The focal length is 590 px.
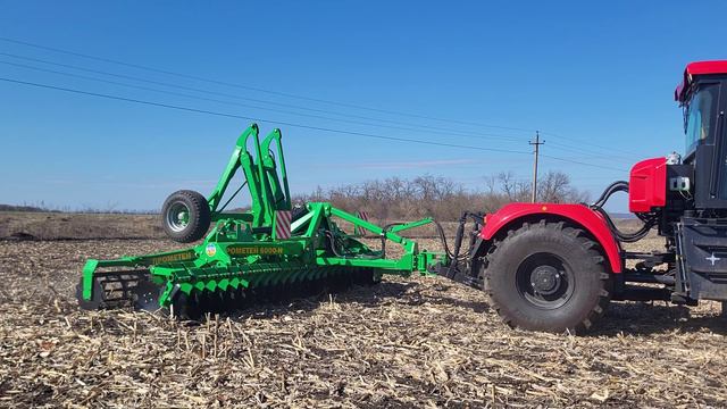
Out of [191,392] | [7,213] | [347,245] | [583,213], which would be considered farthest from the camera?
[7,213]

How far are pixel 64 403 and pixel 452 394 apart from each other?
2.63 metres

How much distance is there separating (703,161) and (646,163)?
1.98 feet

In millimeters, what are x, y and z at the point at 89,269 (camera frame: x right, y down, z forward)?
(-3134, 746, 6758)

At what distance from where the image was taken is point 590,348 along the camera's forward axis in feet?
17.9

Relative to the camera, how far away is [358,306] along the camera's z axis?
773 centimetres

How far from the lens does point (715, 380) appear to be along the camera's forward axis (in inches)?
181

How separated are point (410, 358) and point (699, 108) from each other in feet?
12.8

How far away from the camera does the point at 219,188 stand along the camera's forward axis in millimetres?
8961

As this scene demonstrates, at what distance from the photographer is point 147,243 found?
18828mm

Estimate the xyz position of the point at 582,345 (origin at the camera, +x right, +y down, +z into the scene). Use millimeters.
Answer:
(2045, 1322, 5531)

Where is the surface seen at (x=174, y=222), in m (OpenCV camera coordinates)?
(-2.77, 0.26, 8.65)

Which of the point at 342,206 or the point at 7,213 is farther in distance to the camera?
the point at 7,213

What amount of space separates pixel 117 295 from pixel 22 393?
12.8ft

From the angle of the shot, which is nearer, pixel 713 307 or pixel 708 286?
pixel 708 286

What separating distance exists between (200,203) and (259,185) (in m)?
1.03

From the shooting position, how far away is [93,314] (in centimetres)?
642

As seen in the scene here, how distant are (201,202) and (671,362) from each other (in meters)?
6.16

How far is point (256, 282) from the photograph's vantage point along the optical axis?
730cm

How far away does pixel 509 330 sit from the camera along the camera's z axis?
20.3 ft

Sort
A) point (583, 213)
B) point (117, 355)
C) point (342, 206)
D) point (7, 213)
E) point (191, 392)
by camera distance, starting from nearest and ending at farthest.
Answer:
1. point (191, 392)
2. point (117, 355)
3. point (583, 213)
4. point (342, 206)
5. point (7, 213)

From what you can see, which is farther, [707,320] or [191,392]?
[707,320]

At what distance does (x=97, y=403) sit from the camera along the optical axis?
3.95 meters
